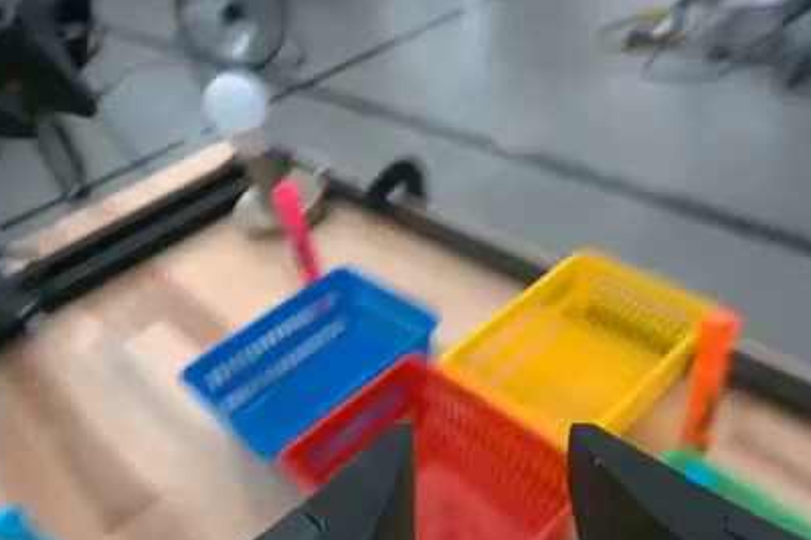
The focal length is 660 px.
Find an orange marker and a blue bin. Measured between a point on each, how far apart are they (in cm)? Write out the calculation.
Orange marker: at (721, 322), depth ~ 32.6 cm
Blue bin: at (276, 377), depth ~ 50.5 cm
Gap in the image plane ~ 26.6 cm
Depth gap = 50.5 - 32.6 = 17.9 cm
Distance = sqrt(gap in the image plane**2 + depth gap**2) = sqrt(26.6**2 + 17.9**2) = 32.1 cm
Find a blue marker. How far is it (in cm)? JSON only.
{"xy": [11, 532], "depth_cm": 30.1}
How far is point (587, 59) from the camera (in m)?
3.075
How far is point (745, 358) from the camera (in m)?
0.443
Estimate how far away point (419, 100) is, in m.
2.997
